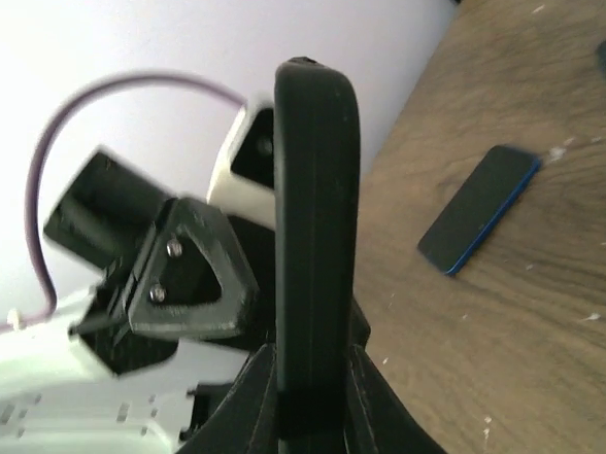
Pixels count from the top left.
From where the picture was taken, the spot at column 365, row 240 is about 59 centimetres away.
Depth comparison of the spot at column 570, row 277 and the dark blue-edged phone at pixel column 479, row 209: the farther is the dark blue-edged phone at pixel column 479, row 209.
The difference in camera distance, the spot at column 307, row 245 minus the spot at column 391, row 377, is -36 centimetres.
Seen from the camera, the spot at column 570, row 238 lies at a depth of 32 centimetres.
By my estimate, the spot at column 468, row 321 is 37 centimetres from the camera.
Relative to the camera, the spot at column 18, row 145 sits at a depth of 59 centimetres.
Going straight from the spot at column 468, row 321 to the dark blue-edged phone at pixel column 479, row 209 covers 12 centimetres.
